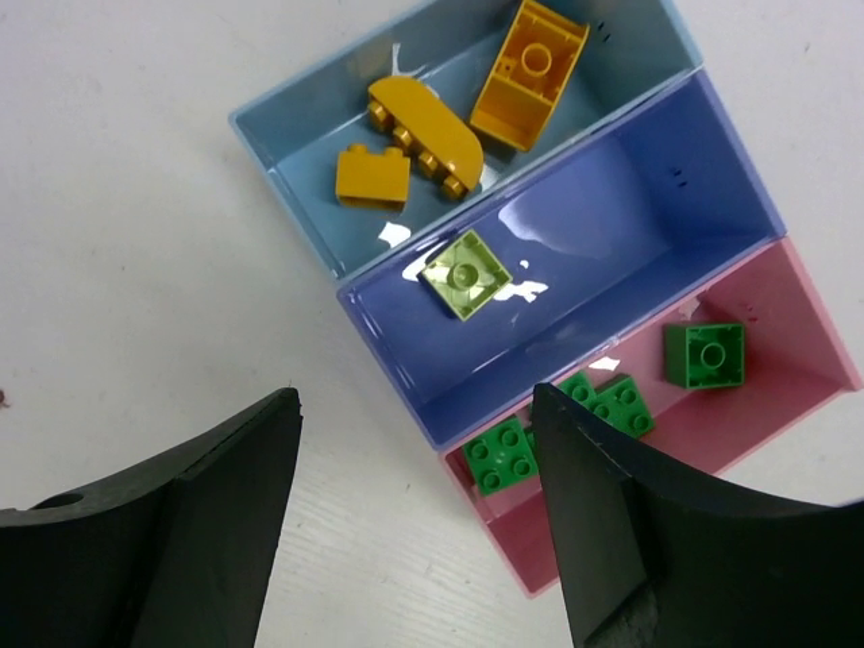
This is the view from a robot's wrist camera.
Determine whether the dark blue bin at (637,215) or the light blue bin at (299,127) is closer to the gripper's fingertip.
The light blue bin
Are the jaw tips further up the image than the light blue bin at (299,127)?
No
